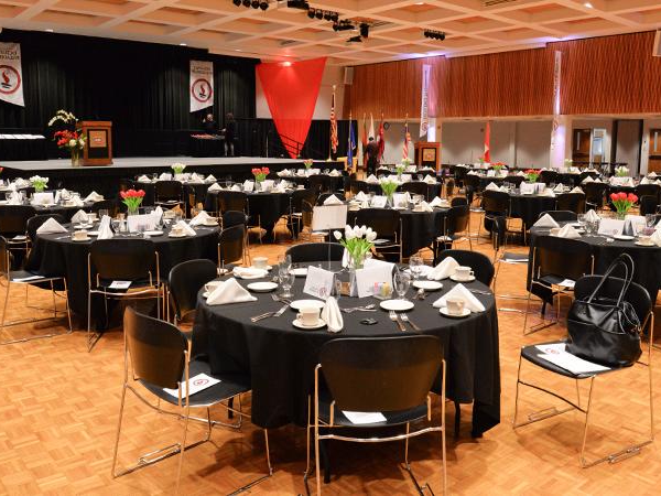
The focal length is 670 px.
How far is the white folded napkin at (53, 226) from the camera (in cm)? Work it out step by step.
Edges: (35, 231), (67, 230)
Actual size ≈ 28.6 cm
Size in pixels = √((67 - 35)² + (231 - 230)²) = 32 px
Distance = focal length · actual size / size in pixels = 670 · 28.6 / 32 = 598.8 cm
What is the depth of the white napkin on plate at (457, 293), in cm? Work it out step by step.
Edges: (433, 302), (485, 310)
Actual size ≈ 27.7 cm
Size in pixels = √((485 - 433)² + (310 - 302)²) = 53 px
Distance = focal length · actual size / size in pixels = 670 · 27.7 / 53 = 350.2 cm
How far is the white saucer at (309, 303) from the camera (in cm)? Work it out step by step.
Edges: (289, 305), (324, 303)
Actual size ≈ 18.3 cm
Size in pixels = √((324 - 289)² + (305 - 303)²) = 35 px
Distance = focal length · actual size / size in pixels = 670 · 18.3 / 35 = 350.3 cm
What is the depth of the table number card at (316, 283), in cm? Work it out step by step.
Edges: (322, 268), (316, 297)
Actual size ≈ 16.9 cm
Size in pixels = √((322 - 316)² + (297 - 268)²) = 30 px
Distance = focal length · actual size / size in pixels = 670 · 16.9 / 30 = 377.4 cm
